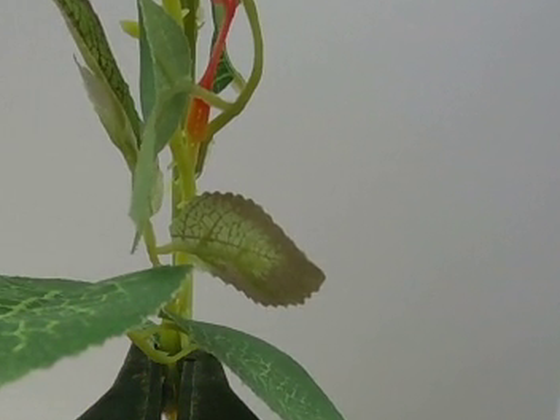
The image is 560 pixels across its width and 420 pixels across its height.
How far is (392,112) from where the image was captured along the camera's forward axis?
0.514 meters

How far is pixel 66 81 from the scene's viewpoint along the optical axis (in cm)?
46.3

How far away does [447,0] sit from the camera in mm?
501

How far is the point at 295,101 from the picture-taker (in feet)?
1.631

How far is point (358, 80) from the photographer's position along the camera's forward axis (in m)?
0.503

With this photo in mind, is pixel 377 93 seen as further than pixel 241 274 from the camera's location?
Yes

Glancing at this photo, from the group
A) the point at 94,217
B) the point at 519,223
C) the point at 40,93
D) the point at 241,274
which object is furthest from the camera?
the point at 519,223

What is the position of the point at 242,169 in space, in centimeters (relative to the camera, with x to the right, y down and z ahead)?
(-3.1, -3.2, 50.3)

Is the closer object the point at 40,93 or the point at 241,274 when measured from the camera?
the point at 241,274

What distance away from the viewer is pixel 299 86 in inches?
19.49

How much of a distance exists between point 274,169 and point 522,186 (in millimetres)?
213

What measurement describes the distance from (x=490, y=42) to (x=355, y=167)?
13.8 cm

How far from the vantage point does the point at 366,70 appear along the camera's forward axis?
1.646ft

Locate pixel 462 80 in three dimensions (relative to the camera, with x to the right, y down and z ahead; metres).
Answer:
(0.141, -0.100, 0.519)

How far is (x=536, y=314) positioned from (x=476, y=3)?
0.276 meters

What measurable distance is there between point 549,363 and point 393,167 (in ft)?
0.822

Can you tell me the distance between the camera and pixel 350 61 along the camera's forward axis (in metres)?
0.498

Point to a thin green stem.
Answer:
(180, 183)
